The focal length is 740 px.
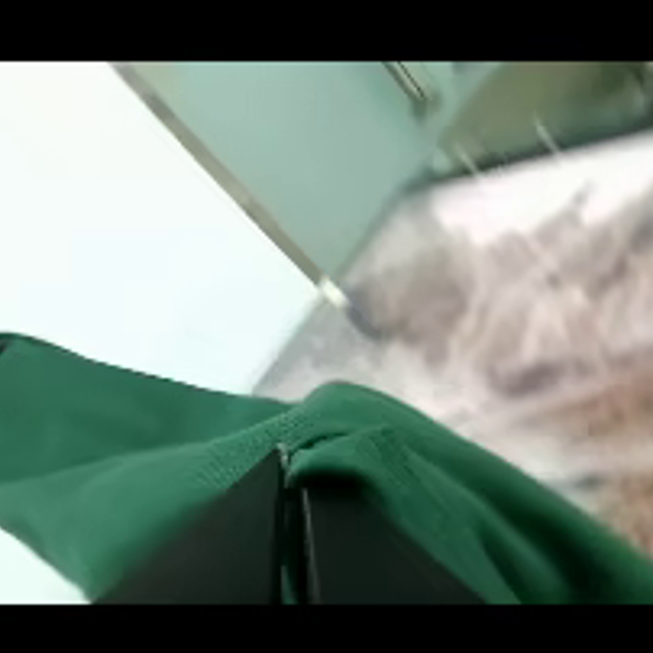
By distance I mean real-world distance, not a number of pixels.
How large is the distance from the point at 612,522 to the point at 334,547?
0.537 m

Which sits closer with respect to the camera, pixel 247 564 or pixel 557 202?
pixel 247 564

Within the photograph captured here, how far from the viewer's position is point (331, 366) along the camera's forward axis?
111.1 cm

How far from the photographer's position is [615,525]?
1.921 feet

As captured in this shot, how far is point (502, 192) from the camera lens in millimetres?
1133

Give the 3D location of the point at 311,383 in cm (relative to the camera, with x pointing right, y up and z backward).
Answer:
(-2.2, -8.6, -111.7)

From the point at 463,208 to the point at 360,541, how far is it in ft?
3.623

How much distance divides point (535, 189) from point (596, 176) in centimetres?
9.8

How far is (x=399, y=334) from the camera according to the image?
103.8 centimetres

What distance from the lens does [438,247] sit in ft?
3.759

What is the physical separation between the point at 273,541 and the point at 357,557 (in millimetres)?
16

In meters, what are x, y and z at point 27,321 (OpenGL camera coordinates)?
(-0.443, 0.008, -1.078)

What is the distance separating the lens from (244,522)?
0.405ft

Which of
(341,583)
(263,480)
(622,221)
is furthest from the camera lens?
(622,221)

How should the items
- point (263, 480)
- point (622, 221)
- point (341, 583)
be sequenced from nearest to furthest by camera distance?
1. point (341, 583)
2. point (263, 480)
3. point (622, 221)

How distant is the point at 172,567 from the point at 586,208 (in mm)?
928

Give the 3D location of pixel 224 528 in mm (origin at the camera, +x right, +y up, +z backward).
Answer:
(-17, -33, -120)

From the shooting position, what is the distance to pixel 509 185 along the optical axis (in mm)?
1133

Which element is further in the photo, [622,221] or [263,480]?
[622,221]

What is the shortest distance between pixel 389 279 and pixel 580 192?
1.028 ft

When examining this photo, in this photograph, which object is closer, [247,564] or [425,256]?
[247,564]

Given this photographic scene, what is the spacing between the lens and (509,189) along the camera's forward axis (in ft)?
3.687

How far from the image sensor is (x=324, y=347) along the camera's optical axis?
116.9 cm
